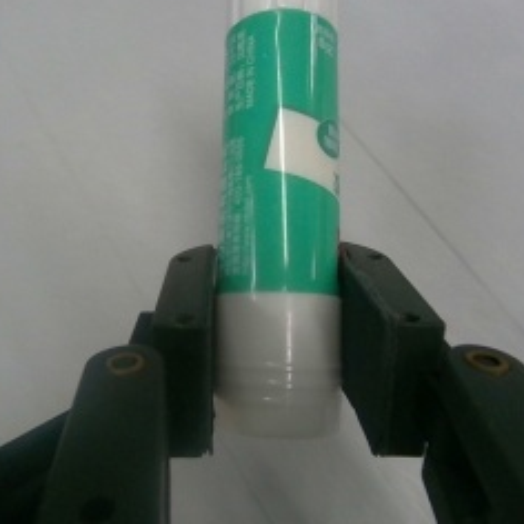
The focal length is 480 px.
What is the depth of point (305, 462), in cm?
14.1
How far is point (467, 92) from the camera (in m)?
0.16
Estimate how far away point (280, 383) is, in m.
0.07
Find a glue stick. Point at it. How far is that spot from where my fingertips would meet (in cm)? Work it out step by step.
Where the fingertips would meet: at (270, 294), depth ≈ 11.2 cm
Glue stick: at (276, 280), depth ≈ 7.7 cm
Ahead = object depth − fingertip depth = 7.7 − 11.2 = -3.5 cm
Right of the fingertips ≈ -0.2 cm
Down from the fingertips ≈ -0.5 cm
Total distance = √(ahead² + right² + down²) = √((-3.5)² + (-0.2)² + (-0.5)²) = 3.5 cm
